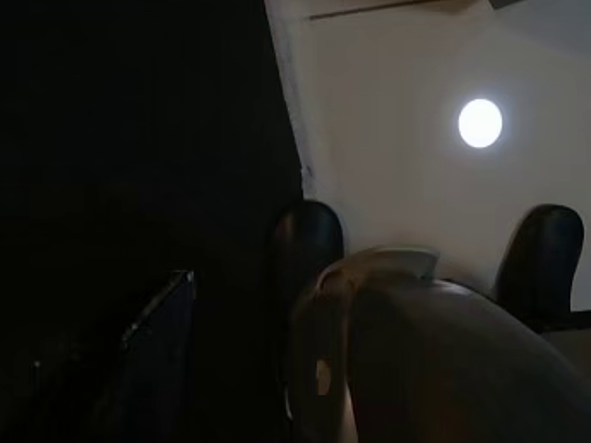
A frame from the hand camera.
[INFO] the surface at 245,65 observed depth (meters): 0.585
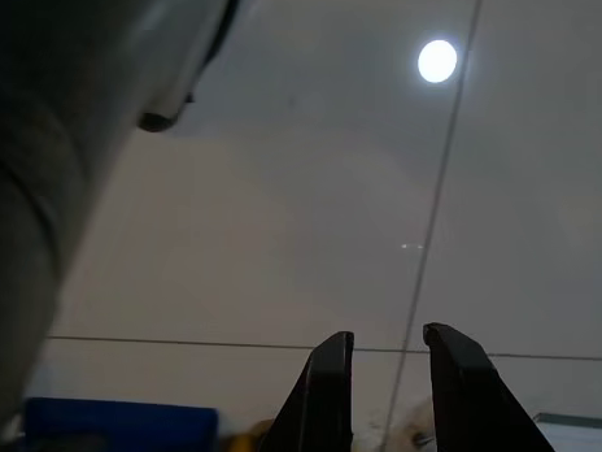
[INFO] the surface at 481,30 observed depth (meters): 0.555
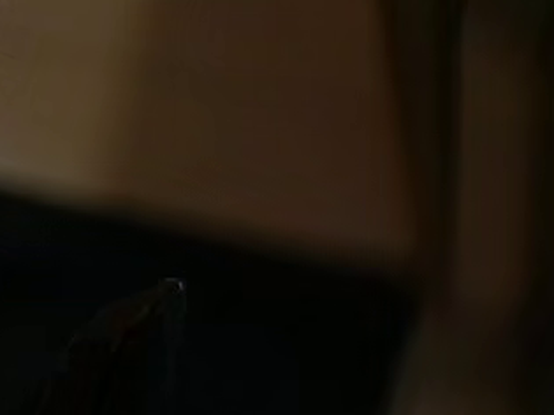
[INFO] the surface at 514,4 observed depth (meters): 0.821
